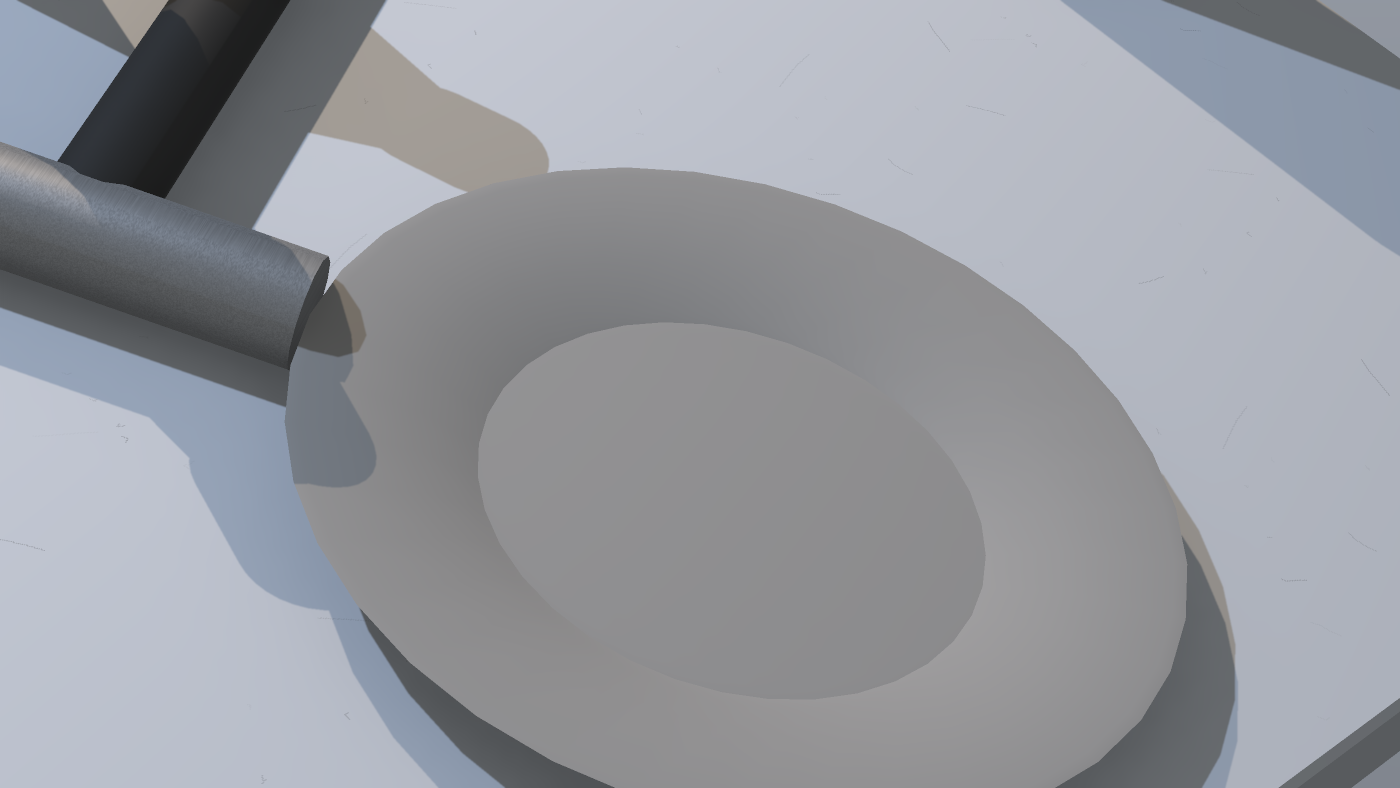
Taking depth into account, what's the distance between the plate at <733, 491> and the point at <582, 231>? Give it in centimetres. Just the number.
8.2
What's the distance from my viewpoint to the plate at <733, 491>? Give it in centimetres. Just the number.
69.0
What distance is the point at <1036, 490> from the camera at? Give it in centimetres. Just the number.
70.7
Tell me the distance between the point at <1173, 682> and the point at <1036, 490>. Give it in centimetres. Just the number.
5.5
